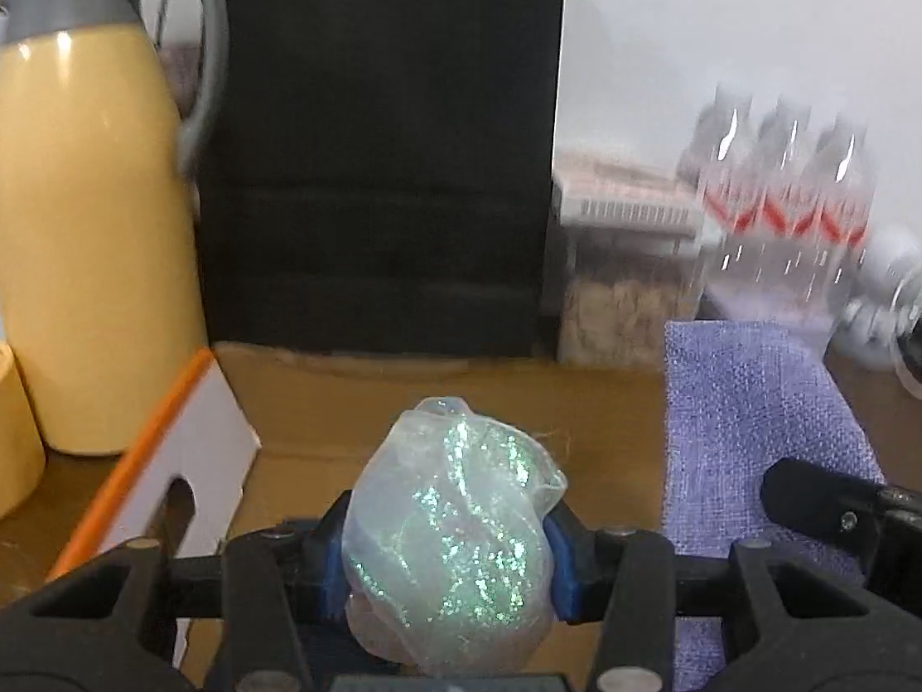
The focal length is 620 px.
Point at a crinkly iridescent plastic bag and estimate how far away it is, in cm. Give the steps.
Pixel: (447, 557)
Edges: (344, 526), (548, 547)
Apparent size = sqrt((548 - 344)^2 + (547 - 526)^2) = 205 px
Physical size: about 4.0 cm
Depth = focal length * physical size / apparent size = 620 * 4.0 / 205 = 12.1 cm
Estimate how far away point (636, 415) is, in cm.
34.0
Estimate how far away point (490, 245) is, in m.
0.428
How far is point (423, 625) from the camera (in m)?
0.107
